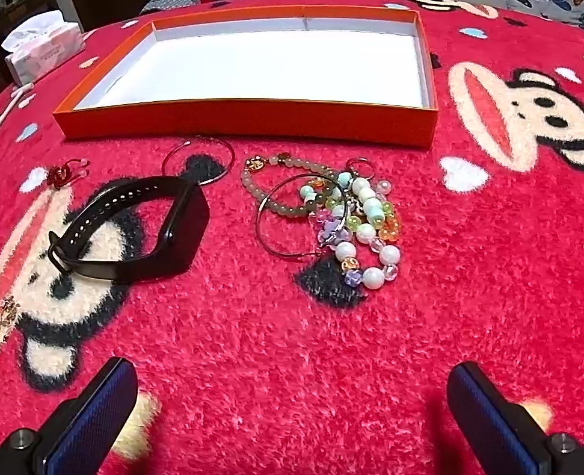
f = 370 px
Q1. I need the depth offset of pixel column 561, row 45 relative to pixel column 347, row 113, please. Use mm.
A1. Just about 105 mm.

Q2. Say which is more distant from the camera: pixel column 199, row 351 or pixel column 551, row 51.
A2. Farther: pixel column 551, row 51

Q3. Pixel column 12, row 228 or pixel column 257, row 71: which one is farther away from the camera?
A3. Pixel column 257, row 71 is farther.

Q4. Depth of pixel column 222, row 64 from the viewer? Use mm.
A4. Roughly 317 mm.

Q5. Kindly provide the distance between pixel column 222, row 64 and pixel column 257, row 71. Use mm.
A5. Looks like 44 mm.

